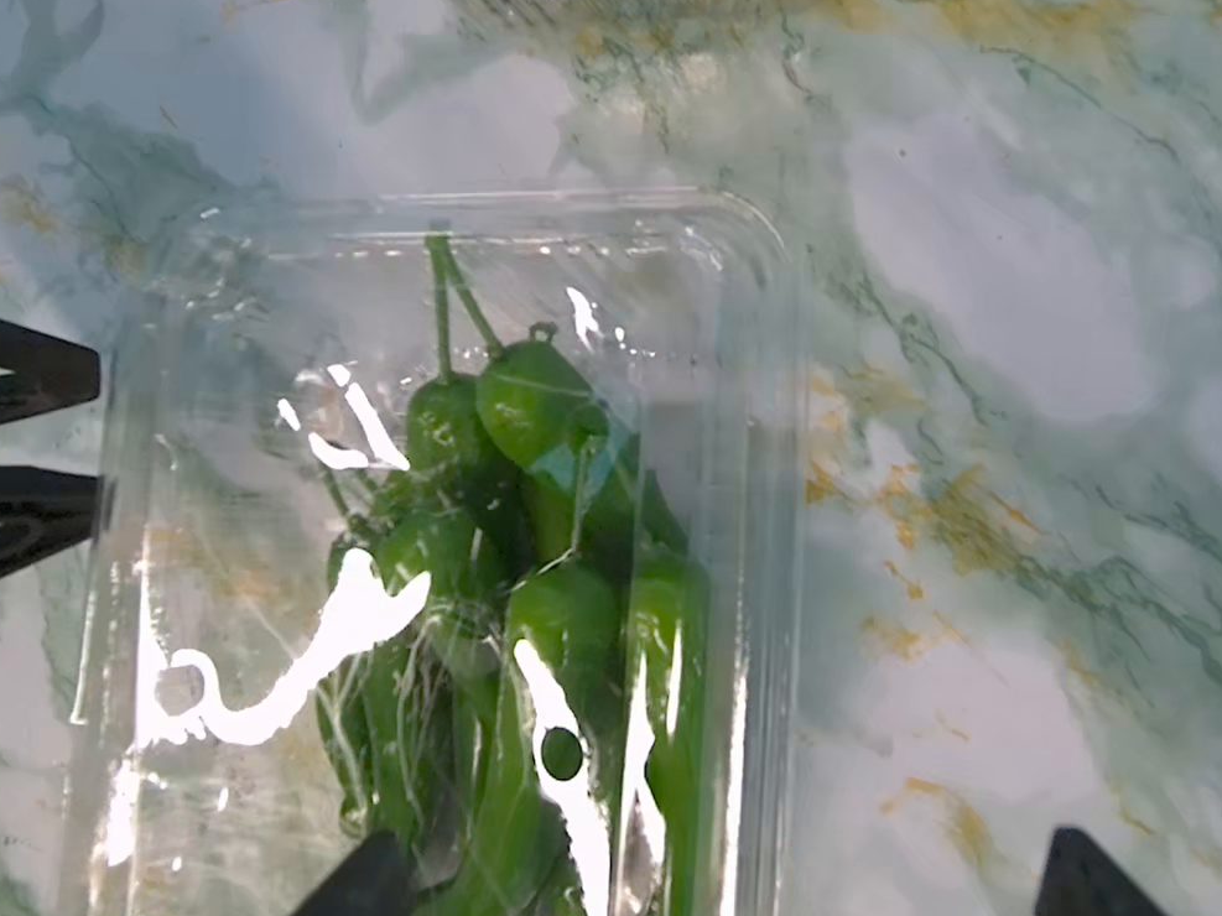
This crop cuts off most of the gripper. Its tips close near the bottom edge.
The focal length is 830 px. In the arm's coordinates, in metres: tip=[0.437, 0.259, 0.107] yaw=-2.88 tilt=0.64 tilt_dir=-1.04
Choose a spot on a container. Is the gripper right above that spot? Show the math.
Container: at (279, 345)
Going straight down, the gripper lands at: (784, 714)
Offset right in the image ≈ -0.138 m
Offset up in the image ≈ 0.084 m
Image right, in the arm's axes = (cos(yaw), sin(yaw)) = (cos(-2.88), sin(-2.88)) = (-0.966, -0.259)
Image up, in the arm's axes = (-sin(yaw), cos(yaw)) = (0.259, -0.966)
Move = offset right × image right + offset up × image up = -0.138 × (-0.966, -0.259) + 0.084 × (0.259, -0.966) = (0.155, -0.045) m
Goal = tip + move = (0.437, 0.259) + (0.155, -0.045) = (0.592, 0.214) m
Distance to move = √(0.155² + (-0.045)²) = 0.161 m
Lined up (within 0.02 m)? 0.161 ≥ 0.02, so no
